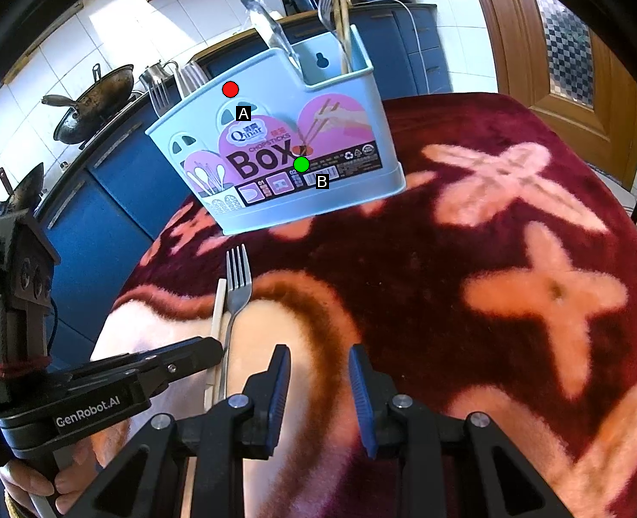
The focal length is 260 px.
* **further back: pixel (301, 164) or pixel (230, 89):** Pixel (301, 164).
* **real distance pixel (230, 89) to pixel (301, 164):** 7.9 centimeters.
